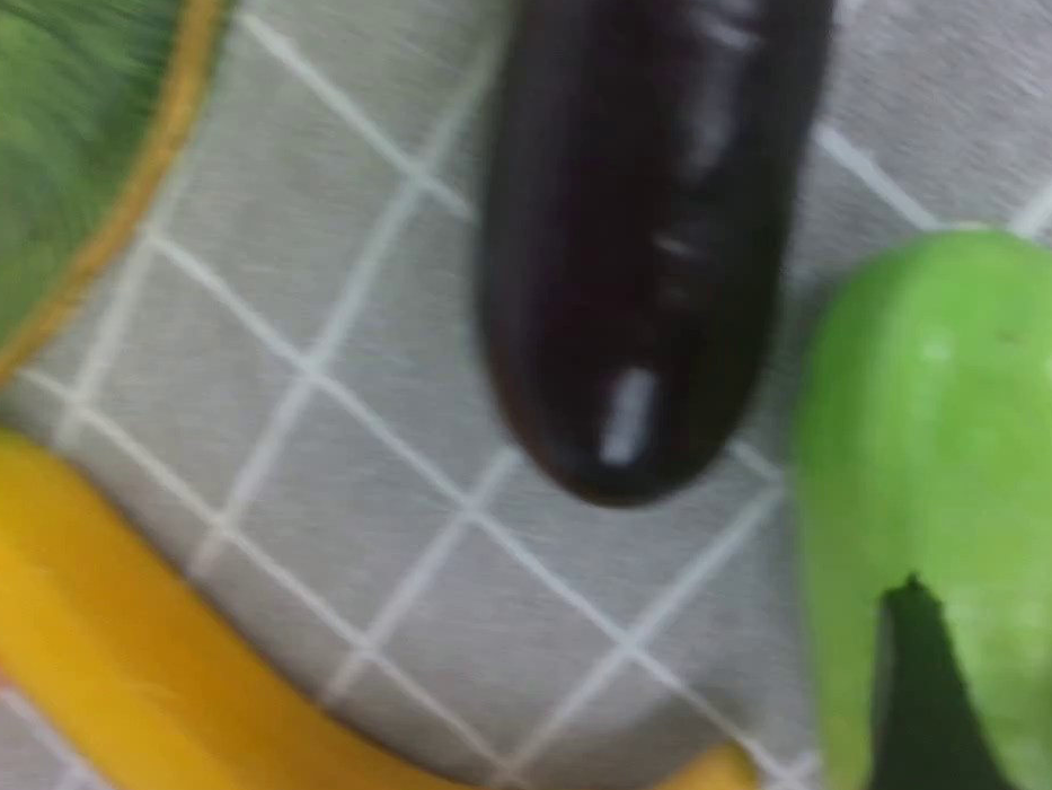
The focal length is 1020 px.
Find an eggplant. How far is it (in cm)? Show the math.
Pixel: (643, 242)
Endpoints: (482, 205), (782, 262)
Apparent size = √((782 − 482)² + (262 − 205)²) = 305 px
Actual size ≈ 4.0 cm
Distance from the camera = focal length × actual size ÷ apparent size = 1020 × 4.0 ÷ 305 = 13.4 cm
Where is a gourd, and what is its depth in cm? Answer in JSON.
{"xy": [979, 389], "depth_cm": 12.4}
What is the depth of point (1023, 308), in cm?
12.3
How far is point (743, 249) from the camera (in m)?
0.129
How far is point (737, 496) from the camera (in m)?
0.178
